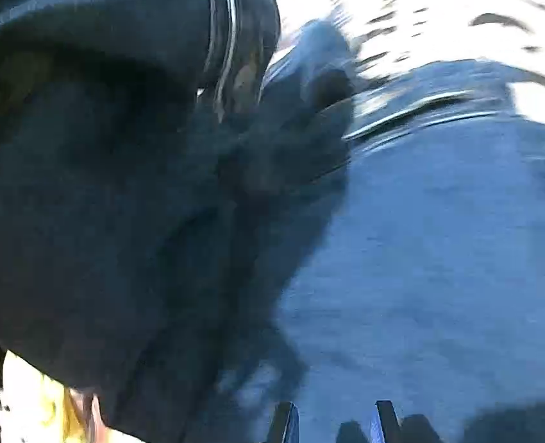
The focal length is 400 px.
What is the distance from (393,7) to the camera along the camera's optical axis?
315 mm

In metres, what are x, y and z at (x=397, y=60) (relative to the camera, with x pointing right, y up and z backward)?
(0.085, 0.122, -0.264)

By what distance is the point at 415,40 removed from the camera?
26.1cm

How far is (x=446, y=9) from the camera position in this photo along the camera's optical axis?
25.3 centimetres

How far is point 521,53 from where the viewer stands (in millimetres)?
193

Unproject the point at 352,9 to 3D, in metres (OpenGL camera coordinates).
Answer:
(0.077, 0.240, -0.389)

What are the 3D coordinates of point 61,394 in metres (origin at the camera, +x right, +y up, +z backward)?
(-0.268, -0.190, -0.399)

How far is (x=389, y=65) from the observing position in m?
0.265

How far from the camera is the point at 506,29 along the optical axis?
206mm

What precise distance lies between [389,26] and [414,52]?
0.058 m

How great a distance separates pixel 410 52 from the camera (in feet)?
0.848

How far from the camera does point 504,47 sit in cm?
20.1

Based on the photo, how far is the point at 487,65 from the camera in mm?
204
